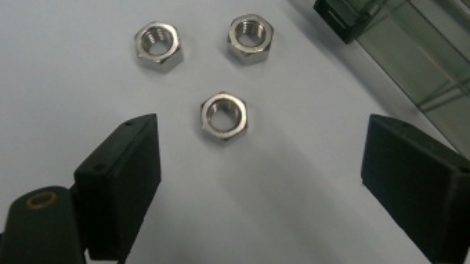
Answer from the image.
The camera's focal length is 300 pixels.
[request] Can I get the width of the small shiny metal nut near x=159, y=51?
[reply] Roughly 2.0 centimetres.
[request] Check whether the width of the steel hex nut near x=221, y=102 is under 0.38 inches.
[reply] No.
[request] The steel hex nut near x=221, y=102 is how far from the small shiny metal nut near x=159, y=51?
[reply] Estimated: 4.4 centimetres.
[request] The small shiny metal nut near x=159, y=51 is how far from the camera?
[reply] Its depth is about 15.3 centimetres.
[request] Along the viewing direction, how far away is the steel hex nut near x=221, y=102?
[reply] I'd say 13.9 centimetres.
